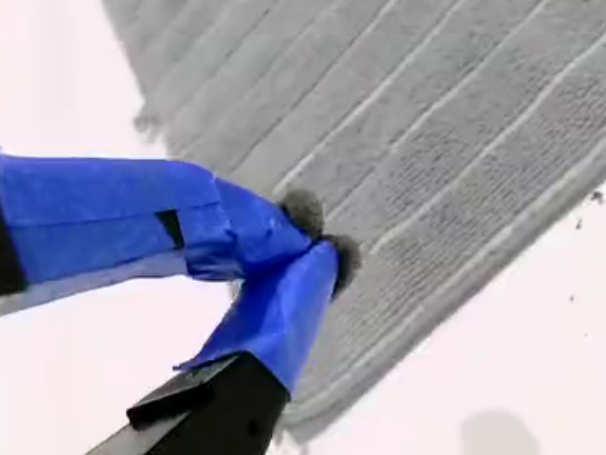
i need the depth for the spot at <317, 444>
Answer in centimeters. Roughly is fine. Somewhere near 23 centimeters.
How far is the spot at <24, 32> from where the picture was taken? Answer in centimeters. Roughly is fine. Close to 41 centimeters.
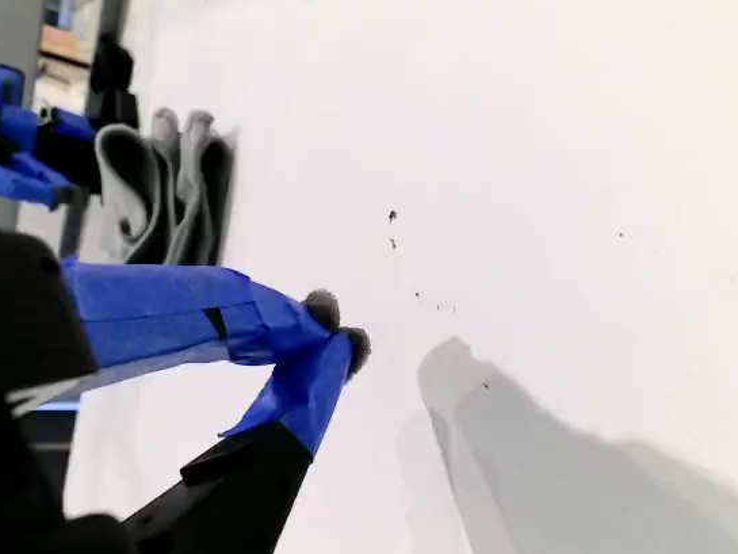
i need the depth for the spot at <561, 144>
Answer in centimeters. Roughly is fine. Somewhere near 12 centimeters.
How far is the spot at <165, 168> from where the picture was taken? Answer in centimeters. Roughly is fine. Close to 35 centimeters.
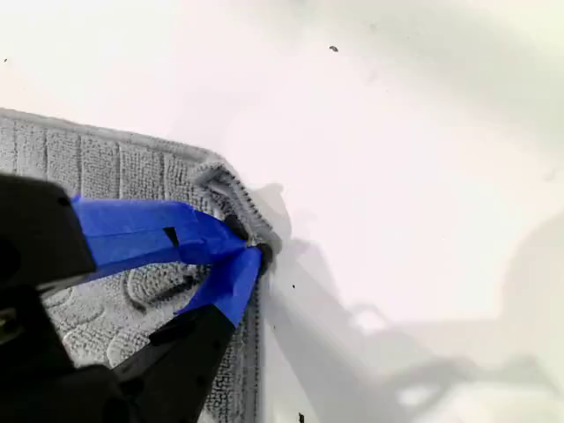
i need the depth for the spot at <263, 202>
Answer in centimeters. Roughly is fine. Somewhere near 16 centimeters.
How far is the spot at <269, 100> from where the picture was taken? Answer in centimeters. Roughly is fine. Close to 16 centimeters.
